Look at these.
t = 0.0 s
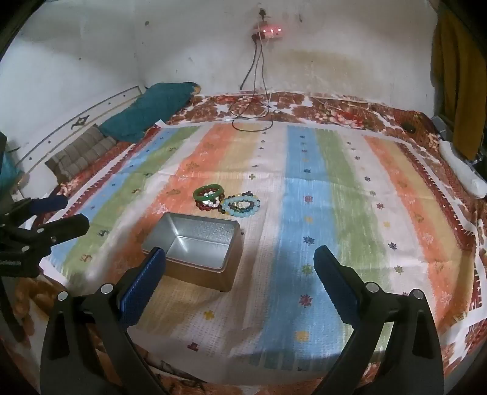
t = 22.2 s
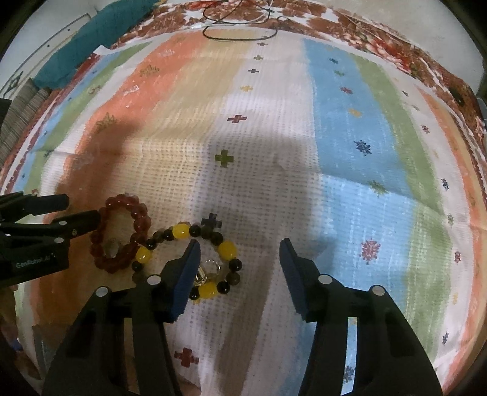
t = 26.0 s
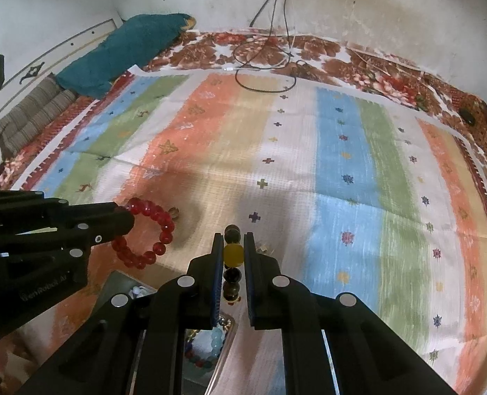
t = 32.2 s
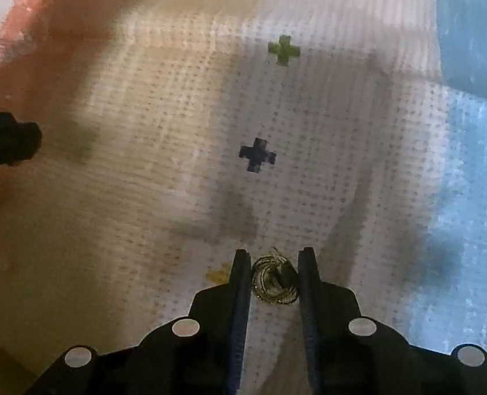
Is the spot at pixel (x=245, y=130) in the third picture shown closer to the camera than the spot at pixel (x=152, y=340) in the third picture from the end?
No.
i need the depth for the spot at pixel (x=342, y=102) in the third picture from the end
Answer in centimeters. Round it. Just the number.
20
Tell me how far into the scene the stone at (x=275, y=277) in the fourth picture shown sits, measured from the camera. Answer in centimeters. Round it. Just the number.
14
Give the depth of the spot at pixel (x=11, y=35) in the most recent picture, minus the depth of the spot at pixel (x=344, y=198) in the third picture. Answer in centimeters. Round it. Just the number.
-10
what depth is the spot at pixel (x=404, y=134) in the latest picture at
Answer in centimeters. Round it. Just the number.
14
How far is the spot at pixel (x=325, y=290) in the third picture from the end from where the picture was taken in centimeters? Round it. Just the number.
7
